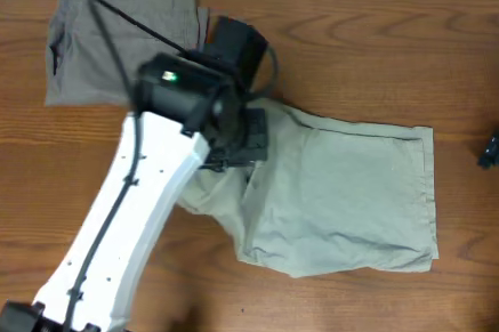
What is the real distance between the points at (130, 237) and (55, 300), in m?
0.07
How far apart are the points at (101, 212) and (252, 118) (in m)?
0.25
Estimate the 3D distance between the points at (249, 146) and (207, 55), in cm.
14.1
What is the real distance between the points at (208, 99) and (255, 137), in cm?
18.5
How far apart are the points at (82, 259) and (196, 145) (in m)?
0.13
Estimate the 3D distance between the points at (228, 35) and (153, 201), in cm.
19.0
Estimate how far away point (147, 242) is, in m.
0.44
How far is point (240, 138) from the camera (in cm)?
58.7
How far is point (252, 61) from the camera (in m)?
0.54
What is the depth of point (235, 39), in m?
0.51
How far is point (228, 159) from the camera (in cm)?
62.2
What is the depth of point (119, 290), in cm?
40.8
